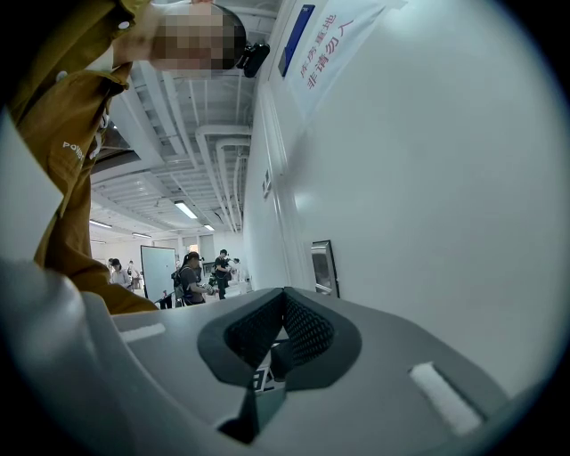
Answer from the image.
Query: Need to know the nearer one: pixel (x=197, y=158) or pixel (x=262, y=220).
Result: Pixel (x=262, y=220).
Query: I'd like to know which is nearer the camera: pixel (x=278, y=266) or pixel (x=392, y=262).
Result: Pixel (x=392, y=262).
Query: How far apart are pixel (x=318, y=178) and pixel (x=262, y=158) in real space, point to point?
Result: 59.0 cm.
